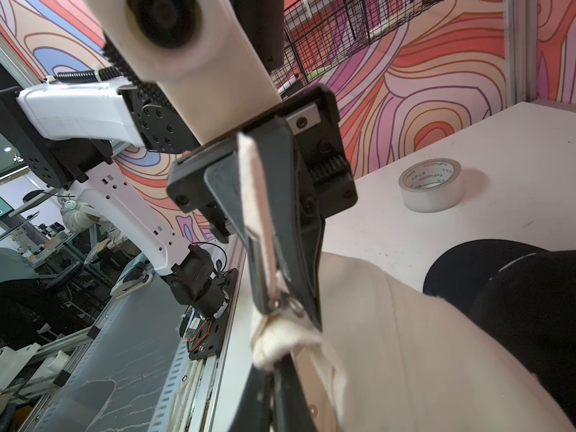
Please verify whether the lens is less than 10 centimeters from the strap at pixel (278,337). Yes.
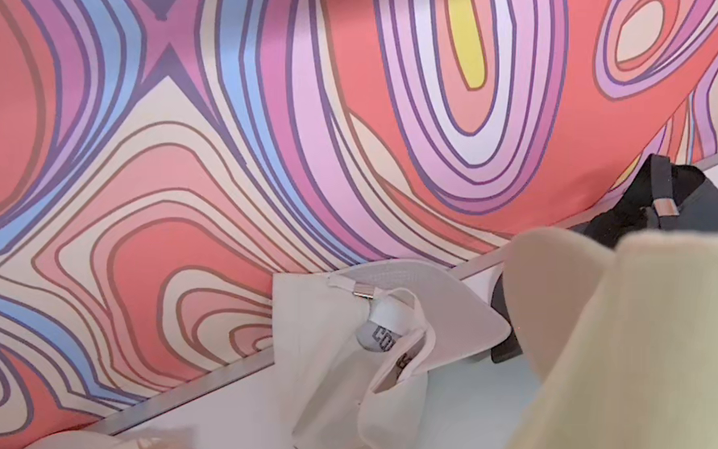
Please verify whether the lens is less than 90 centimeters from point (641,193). Yes.
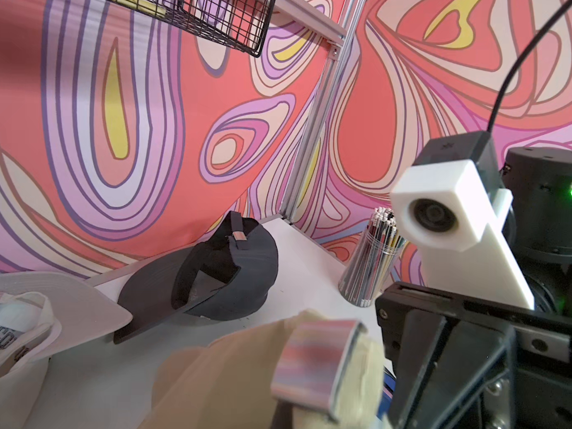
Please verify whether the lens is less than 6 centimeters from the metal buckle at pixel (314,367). No.
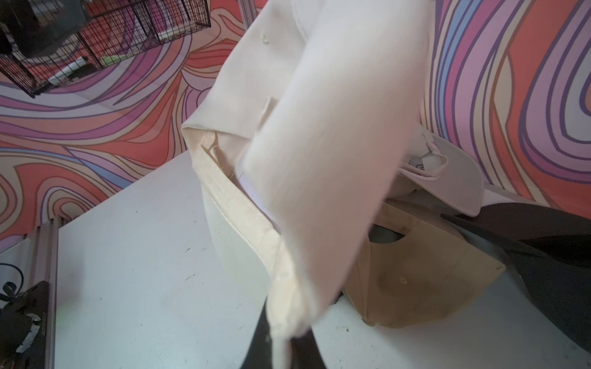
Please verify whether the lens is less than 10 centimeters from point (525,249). No.
